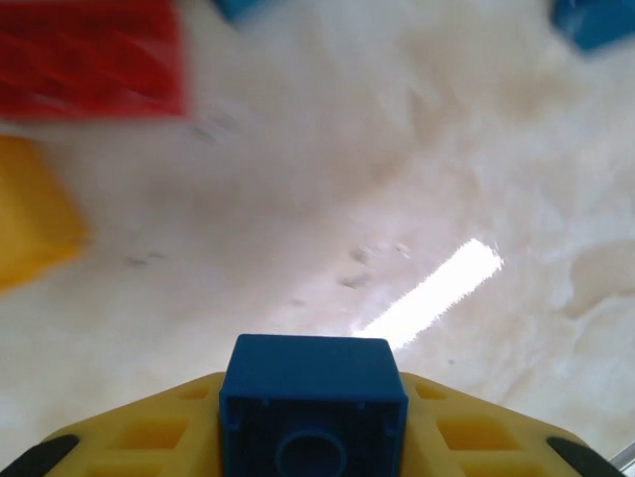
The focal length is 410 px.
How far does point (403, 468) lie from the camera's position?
0.071 meters

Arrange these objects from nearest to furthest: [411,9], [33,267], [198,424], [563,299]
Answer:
[198,424] → [33,267] → [411,9] → [563,299]

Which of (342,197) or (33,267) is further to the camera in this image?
(342,197)

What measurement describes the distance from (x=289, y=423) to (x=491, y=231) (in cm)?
12.0

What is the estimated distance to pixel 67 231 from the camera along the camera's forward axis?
130 millimetres

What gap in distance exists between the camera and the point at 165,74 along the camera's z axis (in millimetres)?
119

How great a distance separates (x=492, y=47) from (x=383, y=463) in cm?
14.2

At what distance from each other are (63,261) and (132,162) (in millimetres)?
41

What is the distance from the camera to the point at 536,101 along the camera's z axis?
0.153 m

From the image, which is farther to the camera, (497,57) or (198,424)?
(497,57)

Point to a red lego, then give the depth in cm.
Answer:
(80,54), 11.6 cm

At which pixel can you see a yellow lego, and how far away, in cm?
(18, 210), 11.3 cm

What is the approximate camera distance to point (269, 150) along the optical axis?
0.147 m

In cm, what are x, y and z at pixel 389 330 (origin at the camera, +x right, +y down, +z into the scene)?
(2.8, 3.6, 16.2)

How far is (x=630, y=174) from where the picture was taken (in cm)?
16.1

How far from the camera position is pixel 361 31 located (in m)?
0.143

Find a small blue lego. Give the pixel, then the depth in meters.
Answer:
[313,408], 0.070 meters

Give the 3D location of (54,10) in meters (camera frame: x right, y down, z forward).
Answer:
(-0.073, -0.064, 0.113)

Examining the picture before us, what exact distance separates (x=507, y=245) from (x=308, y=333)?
85mm

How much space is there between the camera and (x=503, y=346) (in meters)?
0.167
